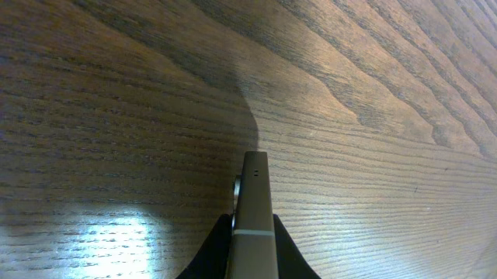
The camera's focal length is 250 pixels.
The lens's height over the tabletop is 8.4 cm.
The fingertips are 1.6 cm off the tabletop.
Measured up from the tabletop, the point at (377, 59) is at 0.0 cm.
